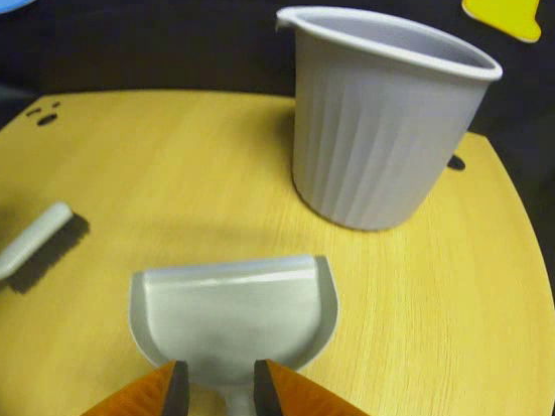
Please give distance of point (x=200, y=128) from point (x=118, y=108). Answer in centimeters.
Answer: about 21.5cm
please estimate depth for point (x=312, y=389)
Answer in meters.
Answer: about 0.115m
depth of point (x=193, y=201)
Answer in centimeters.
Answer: about 40.5cm
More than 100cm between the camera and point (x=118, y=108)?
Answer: no
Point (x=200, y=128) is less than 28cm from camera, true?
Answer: no
